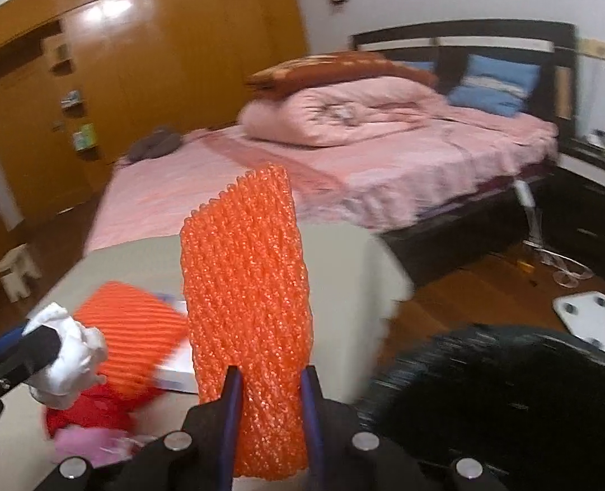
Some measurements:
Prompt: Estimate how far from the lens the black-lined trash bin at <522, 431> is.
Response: 0.26 meters.

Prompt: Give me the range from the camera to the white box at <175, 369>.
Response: 0.27 meters.

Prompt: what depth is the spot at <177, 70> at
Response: 2.79 meters.

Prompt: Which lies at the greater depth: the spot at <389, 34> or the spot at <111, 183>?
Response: The spot at <389, 34>.

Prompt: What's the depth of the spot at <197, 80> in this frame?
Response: 2.91 meters.

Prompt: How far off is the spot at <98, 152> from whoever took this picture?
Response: 2.86 meters.

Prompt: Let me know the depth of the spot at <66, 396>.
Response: 0.13 meters.

